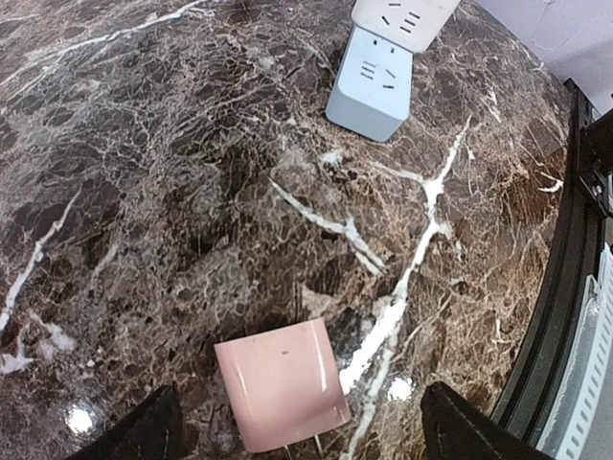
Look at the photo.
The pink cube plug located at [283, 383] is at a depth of 10.4 cm.
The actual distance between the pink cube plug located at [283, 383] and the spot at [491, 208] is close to 18.2 cm.
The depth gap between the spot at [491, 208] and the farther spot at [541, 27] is 17.5 cm.
